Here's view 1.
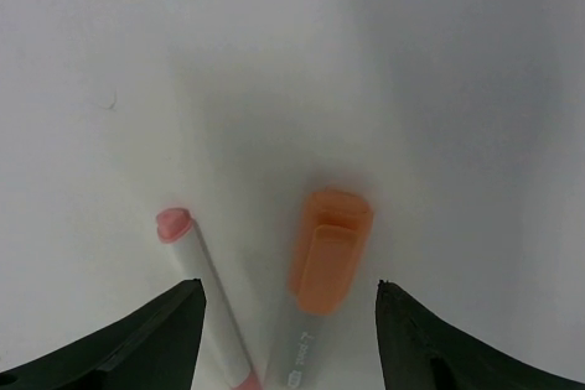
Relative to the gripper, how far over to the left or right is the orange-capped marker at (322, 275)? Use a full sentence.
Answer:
Measured sideways from the fingers, the position of the orange-capped marker at (322, 275) is 0.012 meters right.
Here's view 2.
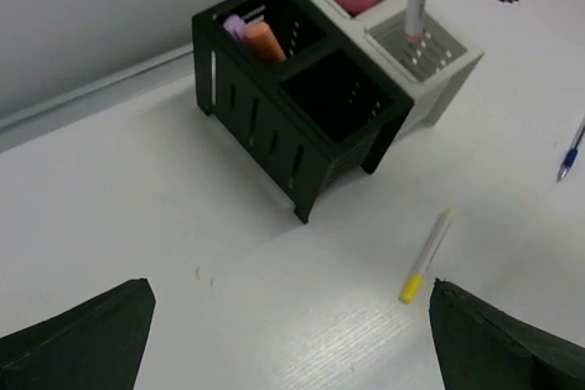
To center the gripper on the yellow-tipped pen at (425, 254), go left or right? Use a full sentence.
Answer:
Relative to the end effector, the yellow-tipped pen at (425, 254) falls on the right.
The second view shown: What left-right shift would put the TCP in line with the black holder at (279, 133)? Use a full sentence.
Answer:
The off-center distance of the black holder at (279, 133) from the gripper centerline is 0.017 meters left.
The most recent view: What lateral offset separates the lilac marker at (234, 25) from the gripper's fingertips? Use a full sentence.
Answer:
Laterally, the lilac marker at (234, 25) lies away from the gripper tips by 0.057 meters left.
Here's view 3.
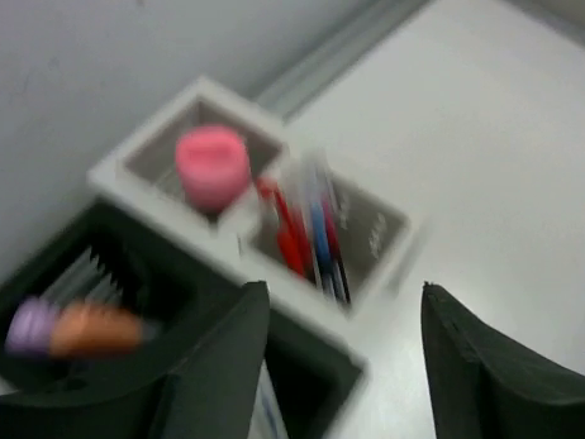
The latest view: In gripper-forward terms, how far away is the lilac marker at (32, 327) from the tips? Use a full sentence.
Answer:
Along the tool axis, the lilac marker at (32, 327) sits beyond the tool tip by 0.045 meters.
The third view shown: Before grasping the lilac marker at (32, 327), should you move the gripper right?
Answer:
No.
